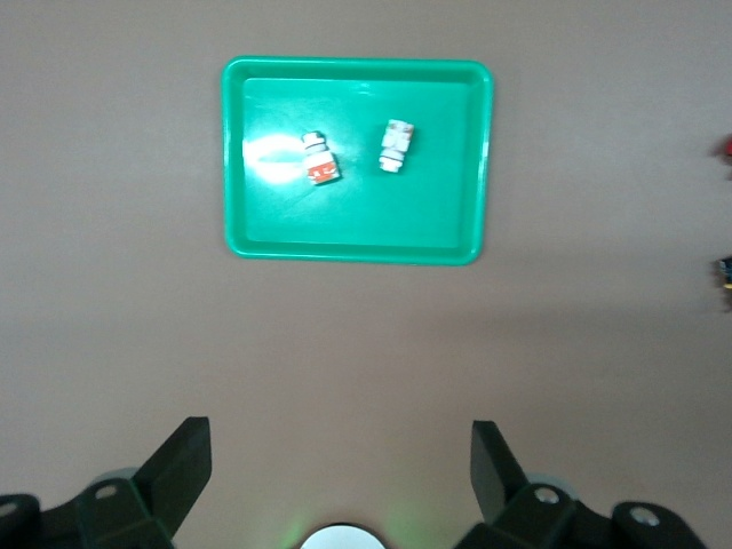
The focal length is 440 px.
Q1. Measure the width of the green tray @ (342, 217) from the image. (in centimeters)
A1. About 33.7 cm, judging by the image.

